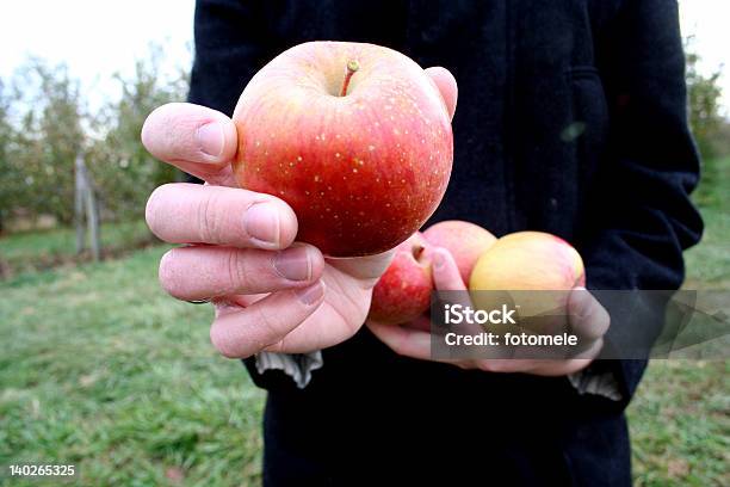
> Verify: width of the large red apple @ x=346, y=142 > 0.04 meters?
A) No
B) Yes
B) Yes
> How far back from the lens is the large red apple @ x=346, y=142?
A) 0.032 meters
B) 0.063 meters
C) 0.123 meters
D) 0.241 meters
D) 0.241 meters
